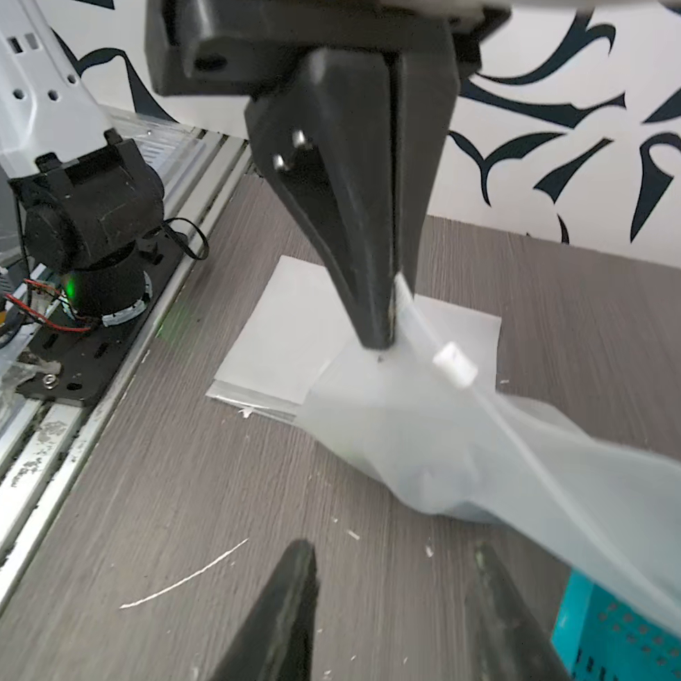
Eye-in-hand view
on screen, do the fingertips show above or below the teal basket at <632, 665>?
Above
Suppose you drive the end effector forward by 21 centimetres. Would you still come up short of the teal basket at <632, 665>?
No
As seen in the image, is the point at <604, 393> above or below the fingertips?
Above
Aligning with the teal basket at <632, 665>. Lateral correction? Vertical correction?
Right: 15.4 centimetres; down: 26.7 centimetres
